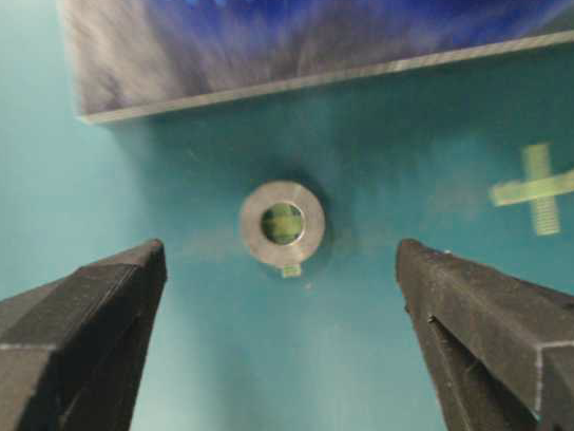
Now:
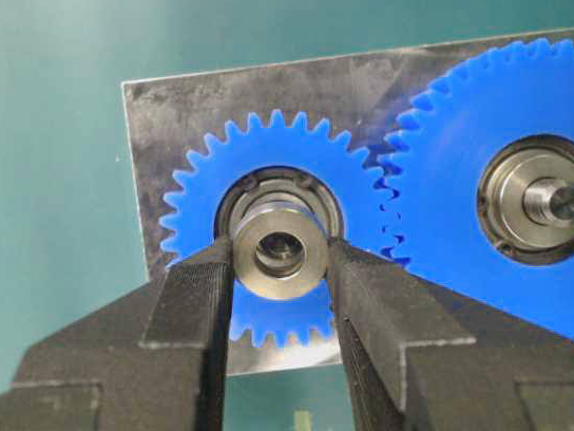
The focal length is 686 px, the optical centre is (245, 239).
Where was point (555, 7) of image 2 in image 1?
out of view
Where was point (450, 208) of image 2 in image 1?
out of view
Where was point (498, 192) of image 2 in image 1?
out of view
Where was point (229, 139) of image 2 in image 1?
out of view
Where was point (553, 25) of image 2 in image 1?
out of view
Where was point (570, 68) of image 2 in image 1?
out of view
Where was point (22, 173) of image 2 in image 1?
out of view
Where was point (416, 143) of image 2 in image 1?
out of view
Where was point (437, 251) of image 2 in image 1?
out of view
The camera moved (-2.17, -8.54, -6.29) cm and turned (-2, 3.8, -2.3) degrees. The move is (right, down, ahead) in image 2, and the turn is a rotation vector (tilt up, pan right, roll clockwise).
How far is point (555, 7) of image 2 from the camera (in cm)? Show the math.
Match in image 1: out of view, so can't triangulate
Depth ≈ 23.3 cm
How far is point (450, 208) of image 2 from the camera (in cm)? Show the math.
Match in image 1: out of view, so can't triangulate
Depth ≈ 17.8 cm
